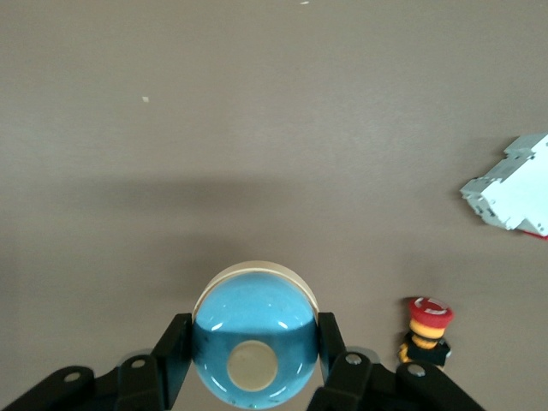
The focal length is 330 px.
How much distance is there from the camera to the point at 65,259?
1.066ft

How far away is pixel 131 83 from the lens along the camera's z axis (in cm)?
30.2

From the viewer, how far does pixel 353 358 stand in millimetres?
112

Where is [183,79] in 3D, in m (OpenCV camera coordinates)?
(-0.084, -0.116, 0.300)

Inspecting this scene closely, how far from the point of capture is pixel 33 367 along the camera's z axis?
341 mm

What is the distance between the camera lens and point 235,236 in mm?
317

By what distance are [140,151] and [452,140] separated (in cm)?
28.8

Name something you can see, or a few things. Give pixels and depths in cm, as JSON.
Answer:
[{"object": "round glossy blue bell", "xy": [253, 342], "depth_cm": 13.4}]

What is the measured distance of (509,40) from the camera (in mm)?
288

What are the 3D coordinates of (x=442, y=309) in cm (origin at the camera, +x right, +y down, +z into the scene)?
(15.1, 9.3, 29.9)

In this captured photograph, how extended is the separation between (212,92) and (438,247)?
0.26 meters

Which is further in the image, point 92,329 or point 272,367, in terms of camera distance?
point 92,329

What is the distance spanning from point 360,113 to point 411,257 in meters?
0.14

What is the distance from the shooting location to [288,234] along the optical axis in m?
0.32

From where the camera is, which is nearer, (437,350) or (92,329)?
(437,350)

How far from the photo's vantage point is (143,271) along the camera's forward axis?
32.4 cm

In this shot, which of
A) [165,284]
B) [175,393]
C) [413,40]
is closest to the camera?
[175,393]

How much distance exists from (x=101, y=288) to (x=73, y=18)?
254 millimetres
